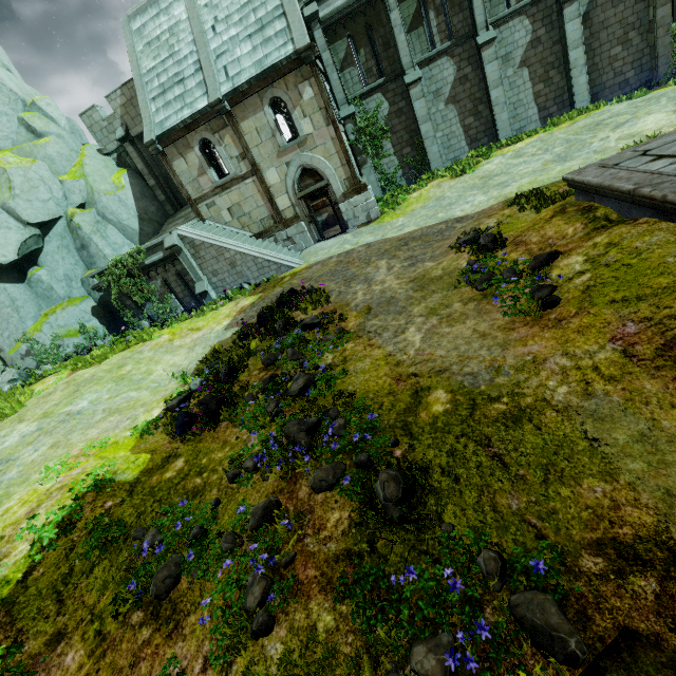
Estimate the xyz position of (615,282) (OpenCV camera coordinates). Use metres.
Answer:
(4.09, -0.82, 4.98)

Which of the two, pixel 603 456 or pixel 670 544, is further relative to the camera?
pixel 603 456

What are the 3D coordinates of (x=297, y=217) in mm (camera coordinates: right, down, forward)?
(-2087, -6206, 17344)

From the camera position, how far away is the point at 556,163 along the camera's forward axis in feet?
41.4

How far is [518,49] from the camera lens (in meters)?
16.9

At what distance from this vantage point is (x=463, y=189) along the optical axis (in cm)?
1521

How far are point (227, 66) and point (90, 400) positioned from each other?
15060 millimetres

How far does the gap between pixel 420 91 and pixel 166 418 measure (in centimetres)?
1956

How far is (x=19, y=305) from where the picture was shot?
1747 cm

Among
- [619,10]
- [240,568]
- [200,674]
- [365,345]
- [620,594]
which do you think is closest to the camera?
[620,594]

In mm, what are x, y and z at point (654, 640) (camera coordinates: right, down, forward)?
(2214, 2118, 2365)

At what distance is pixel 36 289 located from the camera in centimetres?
1816

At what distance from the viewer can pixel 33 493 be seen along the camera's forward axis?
6883mm

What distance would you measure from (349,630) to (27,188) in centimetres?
2343

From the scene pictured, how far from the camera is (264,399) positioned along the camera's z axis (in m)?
7.15

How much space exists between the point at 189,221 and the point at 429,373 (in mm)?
18016

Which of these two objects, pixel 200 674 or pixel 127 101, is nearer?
pixel 200 674

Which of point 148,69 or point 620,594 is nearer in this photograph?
point 620,594

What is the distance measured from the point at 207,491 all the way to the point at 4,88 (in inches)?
1024

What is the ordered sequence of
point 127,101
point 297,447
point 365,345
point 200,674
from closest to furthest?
1. point 200,674
2. point 297,447
3. point 365,345
4. point 127,101

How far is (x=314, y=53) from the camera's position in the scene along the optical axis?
13.9 meters

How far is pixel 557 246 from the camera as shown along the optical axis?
6.92m

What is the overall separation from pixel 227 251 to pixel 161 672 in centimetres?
1499
